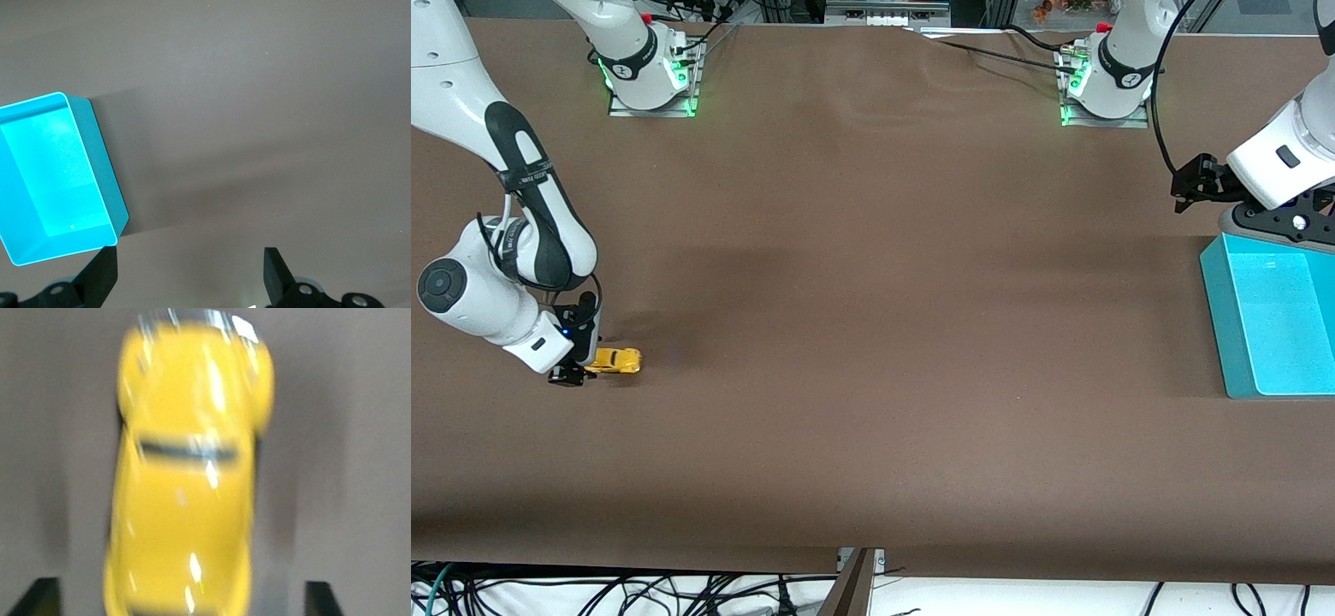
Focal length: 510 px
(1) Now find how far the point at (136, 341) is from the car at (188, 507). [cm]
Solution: 4.7
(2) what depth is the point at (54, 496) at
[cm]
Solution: 17.2
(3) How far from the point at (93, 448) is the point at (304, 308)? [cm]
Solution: 8.5
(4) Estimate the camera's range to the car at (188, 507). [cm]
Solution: 13.7
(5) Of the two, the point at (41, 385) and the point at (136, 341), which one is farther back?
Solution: point at (41, 385)
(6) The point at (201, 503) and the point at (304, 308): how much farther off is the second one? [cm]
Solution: 2.8
